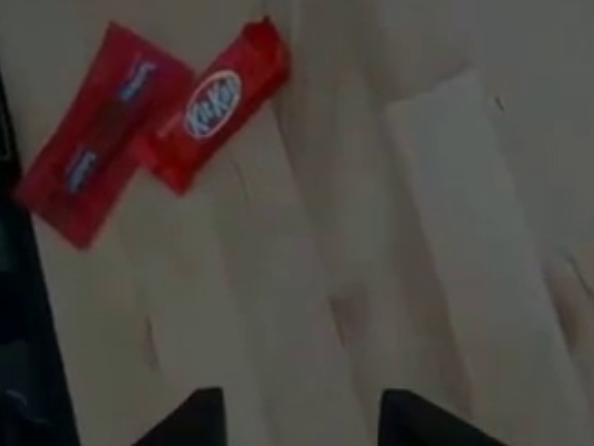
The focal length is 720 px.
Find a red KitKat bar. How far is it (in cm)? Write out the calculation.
Location: (179, 142)
Opposite edges: (154, 170), (278, 33)
Apparent size = √((278 − 154)² + (170 − 33)²) = 185 px
Physical size ≈ 9.1 cm
Depth = focal length × physical size / apparent size = 720 × 9.1 / 185 = 35.4 cm
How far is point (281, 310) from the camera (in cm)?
34.2
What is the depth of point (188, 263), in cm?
36.2
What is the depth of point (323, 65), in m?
0.343
